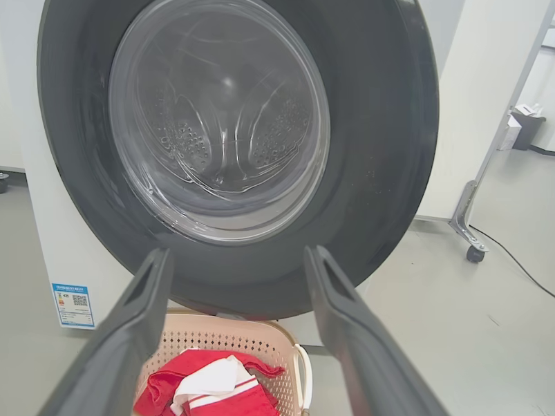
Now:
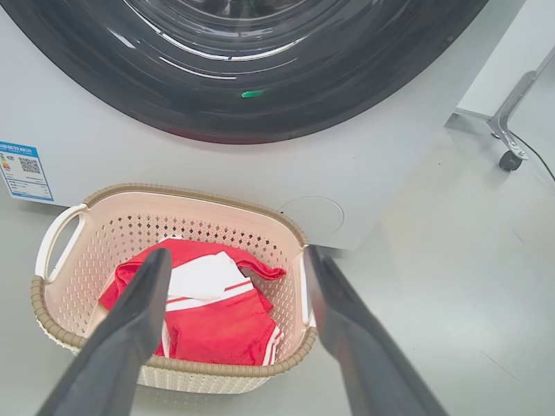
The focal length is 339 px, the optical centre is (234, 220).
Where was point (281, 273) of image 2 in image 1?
[281, 370]
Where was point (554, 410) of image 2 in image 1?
out of view
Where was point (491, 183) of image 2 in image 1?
[463, 274]
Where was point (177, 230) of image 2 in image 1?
[195, 342]
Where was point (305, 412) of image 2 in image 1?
out of view
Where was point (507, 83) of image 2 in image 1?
[454, 191]
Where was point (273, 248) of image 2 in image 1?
[272, 350]
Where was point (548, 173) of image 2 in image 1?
[512, 259]
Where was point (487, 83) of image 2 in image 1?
[438, 193]
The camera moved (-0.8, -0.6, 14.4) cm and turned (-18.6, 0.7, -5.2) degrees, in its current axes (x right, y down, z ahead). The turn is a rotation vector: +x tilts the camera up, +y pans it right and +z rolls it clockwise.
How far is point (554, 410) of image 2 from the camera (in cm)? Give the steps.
Match in image 1: out of view, so can't triangulate
Depth by eye ≈ 50.3 cm
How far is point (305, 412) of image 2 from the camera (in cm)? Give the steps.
Match in image 1: out of view, so can't triangulate
Depth by eye ≈ 42.2 cm
